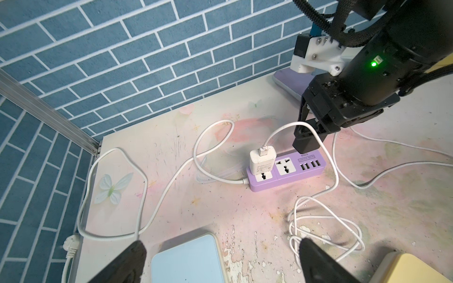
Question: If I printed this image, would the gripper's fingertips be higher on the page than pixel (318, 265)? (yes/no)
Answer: Yes

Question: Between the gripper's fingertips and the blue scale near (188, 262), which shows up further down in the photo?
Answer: The blue scale near (188, 262)

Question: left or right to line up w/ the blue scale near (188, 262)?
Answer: Left

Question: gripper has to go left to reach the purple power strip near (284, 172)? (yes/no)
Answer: No

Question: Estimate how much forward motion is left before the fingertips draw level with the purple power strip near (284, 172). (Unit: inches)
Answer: 8.5 inches

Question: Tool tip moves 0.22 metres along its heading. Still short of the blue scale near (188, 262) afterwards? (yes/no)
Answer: No

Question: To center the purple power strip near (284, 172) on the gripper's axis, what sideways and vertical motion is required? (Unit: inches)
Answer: Right 5.2 inches / down 3.9 inches

